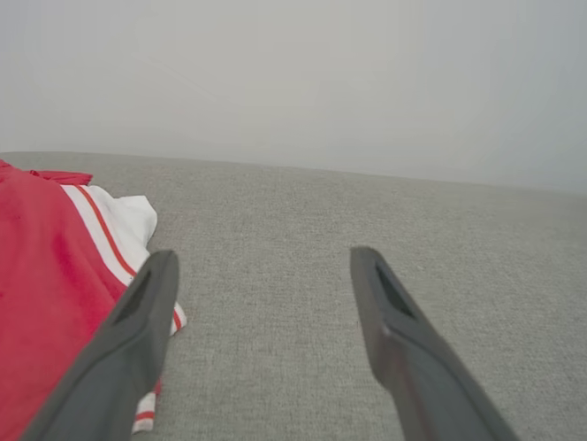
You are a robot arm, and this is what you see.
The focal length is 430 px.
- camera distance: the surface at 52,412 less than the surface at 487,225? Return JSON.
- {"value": true}
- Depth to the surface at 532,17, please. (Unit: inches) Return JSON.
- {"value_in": 21.6}
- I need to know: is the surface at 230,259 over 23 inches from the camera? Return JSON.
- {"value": false}
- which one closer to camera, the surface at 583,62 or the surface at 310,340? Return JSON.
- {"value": "surface at 310,340"}
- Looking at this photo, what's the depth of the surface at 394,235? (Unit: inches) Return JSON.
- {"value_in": 13.7}
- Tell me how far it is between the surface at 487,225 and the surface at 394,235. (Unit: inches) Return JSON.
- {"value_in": 3.7}
